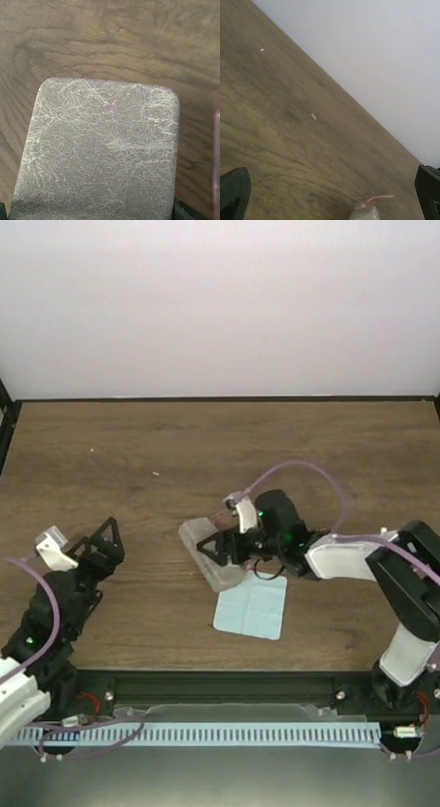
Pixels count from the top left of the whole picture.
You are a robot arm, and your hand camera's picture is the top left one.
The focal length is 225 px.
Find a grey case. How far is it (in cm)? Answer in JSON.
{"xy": [95, 169], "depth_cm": 9.1}
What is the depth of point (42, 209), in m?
0.09
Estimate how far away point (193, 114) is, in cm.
15.0
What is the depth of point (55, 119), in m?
0.10
